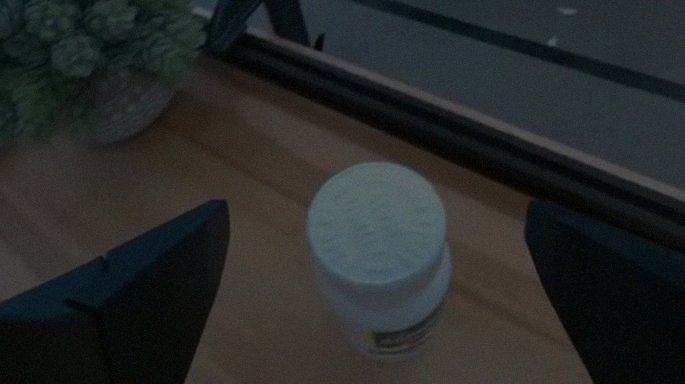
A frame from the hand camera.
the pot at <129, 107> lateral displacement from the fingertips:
14.1 cm to the left
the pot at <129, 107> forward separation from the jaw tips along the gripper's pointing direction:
16.5 cm
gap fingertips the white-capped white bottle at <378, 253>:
2.8 cm
